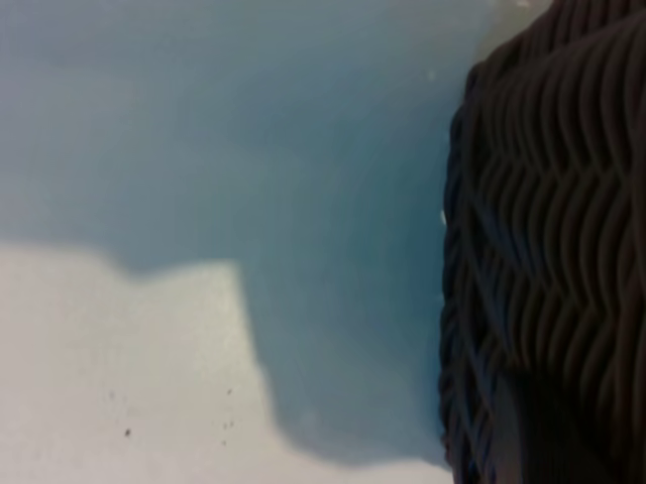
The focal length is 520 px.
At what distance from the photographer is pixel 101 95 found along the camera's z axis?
0.10 m

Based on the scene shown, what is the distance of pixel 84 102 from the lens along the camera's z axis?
0.317 feet

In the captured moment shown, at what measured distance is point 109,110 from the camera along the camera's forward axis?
0.10m

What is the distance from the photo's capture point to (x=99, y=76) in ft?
0.32

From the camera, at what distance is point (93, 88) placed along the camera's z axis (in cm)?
9.7
